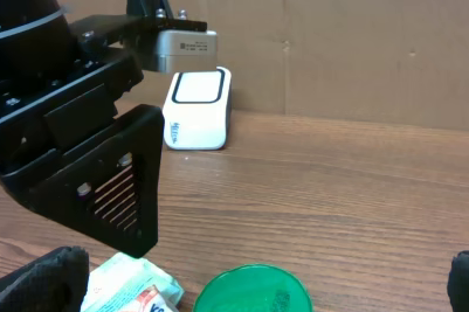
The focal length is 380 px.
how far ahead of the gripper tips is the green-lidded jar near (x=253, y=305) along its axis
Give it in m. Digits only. 0.077
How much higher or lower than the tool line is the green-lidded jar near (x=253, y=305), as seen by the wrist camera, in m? down 0.103
